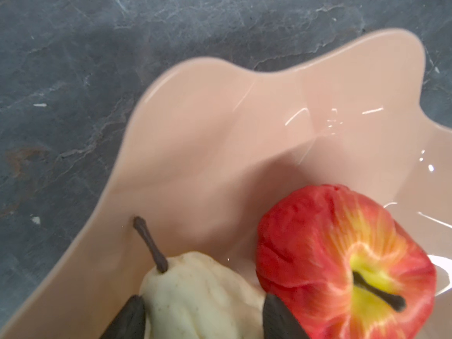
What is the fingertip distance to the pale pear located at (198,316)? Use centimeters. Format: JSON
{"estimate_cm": 1.2}
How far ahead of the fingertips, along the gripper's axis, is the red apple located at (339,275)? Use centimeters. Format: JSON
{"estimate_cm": 0.8}
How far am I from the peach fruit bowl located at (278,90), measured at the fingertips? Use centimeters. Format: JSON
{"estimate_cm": 8.6}
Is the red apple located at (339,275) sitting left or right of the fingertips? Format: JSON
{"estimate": "right"}
